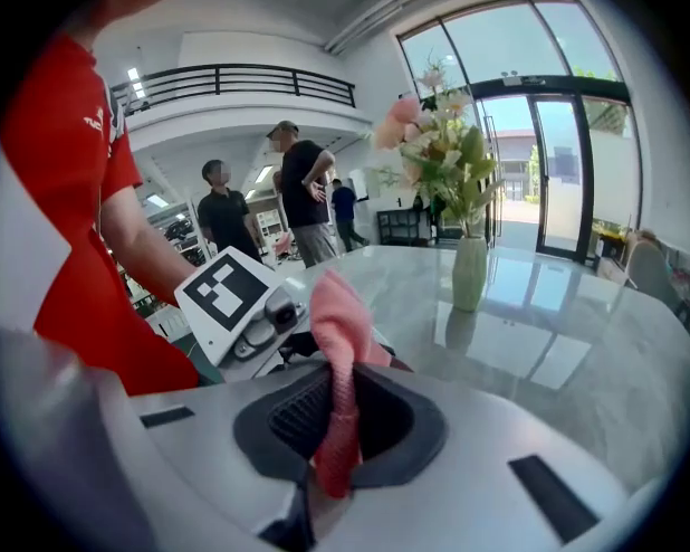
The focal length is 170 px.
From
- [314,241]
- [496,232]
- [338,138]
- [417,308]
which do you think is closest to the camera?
[417,308]

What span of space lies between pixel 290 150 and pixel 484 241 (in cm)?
131.3

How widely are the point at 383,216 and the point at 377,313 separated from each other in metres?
3.160

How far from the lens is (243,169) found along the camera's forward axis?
11.088 feet

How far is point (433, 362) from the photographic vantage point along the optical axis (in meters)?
0.203

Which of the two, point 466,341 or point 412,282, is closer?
point 466,341

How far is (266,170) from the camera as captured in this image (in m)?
3.279

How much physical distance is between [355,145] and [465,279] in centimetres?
395.3

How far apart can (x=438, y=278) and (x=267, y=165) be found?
4.113 metres

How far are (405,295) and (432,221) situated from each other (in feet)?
9.597

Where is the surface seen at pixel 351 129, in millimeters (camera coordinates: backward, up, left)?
(-2498, 2654, -102)

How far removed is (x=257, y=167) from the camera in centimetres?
327.4

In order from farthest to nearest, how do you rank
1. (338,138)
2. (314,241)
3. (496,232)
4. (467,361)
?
(338,138)
(496,232)
(314,241)
(467,361)

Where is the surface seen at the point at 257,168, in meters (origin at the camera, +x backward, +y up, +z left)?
(-3.338, 2.534, 2.058)

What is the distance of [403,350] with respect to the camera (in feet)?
0.780

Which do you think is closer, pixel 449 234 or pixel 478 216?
pixel 478 216

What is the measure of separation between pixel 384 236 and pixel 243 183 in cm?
441.1

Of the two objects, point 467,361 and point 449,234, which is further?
point 449,234

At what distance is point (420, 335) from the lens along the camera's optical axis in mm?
256

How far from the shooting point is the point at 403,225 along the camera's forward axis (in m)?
3.013

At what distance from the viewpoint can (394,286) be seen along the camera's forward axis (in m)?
0.424

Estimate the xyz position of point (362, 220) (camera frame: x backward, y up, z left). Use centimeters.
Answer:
(-326.6, 110.3, -34.3)

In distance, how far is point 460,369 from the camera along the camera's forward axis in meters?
0.181
